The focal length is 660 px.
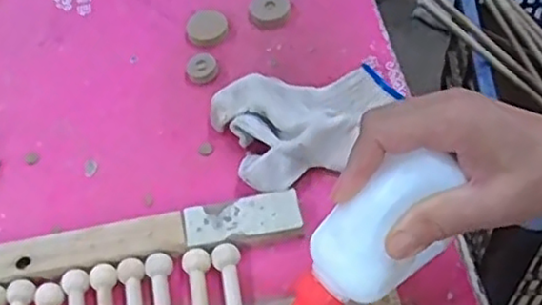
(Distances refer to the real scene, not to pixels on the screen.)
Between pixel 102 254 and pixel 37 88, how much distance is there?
18.7cm

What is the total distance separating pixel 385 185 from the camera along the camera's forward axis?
0.365 meters

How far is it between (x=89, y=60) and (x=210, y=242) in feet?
0.730

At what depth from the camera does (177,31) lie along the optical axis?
0.589 metres

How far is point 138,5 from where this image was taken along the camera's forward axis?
614 millimetres

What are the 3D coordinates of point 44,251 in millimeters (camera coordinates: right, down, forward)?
(-156, 68, 460)

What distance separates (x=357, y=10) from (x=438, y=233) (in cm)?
28.0

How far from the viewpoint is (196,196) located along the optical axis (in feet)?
1.617

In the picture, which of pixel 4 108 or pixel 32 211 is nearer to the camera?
pixel 32 211

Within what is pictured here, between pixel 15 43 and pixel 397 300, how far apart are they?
0.404m

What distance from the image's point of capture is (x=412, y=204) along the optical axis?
0.363m

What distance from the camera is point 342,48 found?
0.557 meters

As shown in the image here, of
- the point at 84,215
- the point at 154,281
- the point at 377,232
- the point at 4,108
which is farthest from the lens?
the point at 4,108

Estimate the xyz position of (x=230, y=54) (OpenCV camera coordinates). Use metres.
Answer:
(-0.034, -0.082, 0.563)

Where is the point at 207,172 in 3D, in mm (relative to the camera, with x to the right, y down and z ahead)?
(-48, 15, 507)

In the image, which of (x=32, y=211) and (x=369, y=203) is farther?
(x=32, y=211)

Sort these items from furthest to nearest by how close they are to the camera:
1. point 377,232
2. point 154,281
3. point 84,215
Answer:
point 84,215, point 154,281, point 377,232

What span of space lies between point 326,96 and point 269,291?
162 millimetres

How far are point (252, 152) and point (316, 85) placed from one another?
0.268ft

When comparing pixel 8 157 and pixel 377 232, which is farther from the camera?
pixel 8 157

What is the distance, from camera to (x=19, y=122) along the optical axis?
55.2 cm

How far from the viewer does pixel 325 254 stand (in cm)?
37.0

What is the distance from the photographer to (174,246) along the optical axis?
457 millimetres
